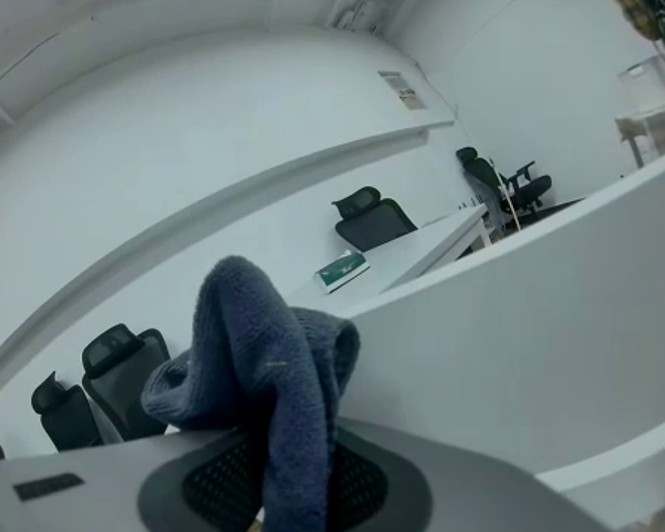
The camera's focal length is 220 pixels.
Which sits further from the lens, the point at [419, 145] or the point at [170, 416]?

the point at [419, 145]

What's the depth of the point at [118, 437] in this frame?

2.2 feet

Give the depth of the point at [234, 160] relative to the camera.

4.0 feet

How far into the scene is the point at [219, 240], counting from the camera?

4.0 feet

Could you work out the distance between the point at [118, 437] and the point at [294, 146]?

6.7 feet

